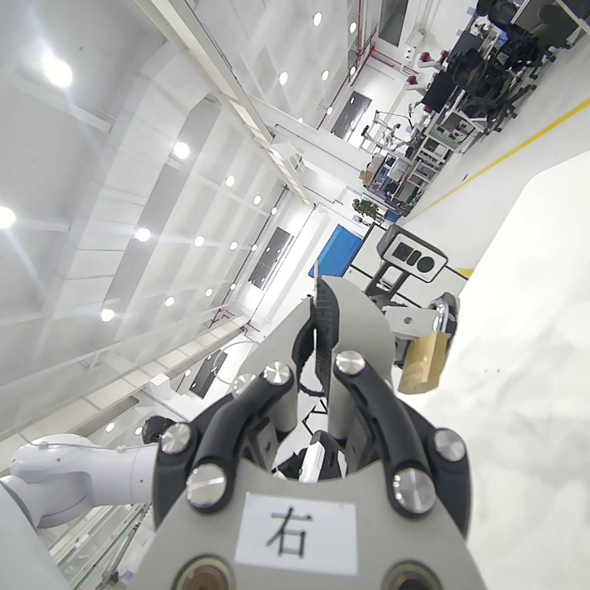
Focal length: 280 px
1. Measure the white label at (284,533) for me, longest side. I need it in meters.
About 0.027 meters
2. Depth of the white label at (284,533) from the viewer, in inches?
About 2.4 inches
